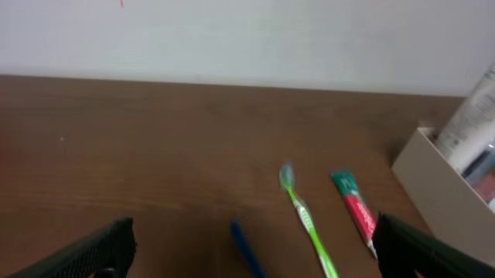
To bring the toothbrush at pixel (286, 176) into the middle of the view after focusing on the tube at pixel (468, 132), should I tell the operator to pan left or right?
left
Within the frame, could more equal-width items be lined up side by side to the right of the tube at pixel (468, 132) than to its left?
no
